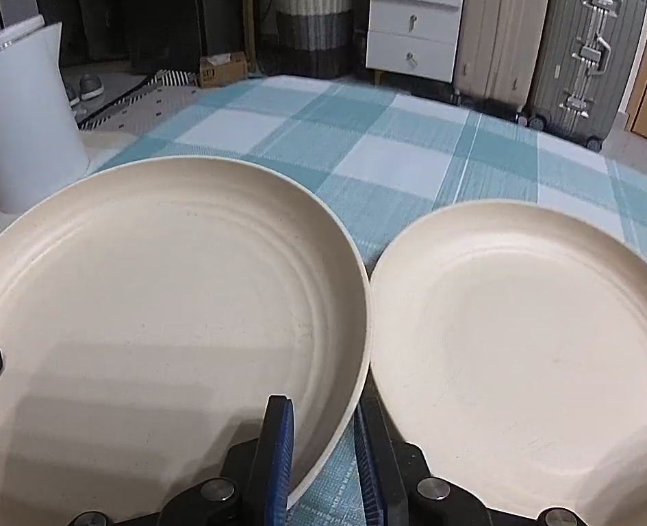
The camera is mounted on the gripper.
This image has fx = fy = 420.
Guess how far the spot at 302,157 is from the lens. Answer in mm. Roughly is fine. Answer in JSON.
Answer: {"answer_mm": 340}
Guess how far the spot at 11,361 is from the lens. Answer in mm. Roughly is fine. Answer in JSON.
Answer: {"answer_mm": 134}
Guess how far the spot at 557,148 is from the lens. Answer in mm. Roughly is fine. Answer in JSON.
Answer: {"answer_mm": 385}
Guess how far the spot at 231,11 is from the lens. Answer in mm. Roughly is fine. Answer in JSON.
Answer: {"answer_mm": 1961}
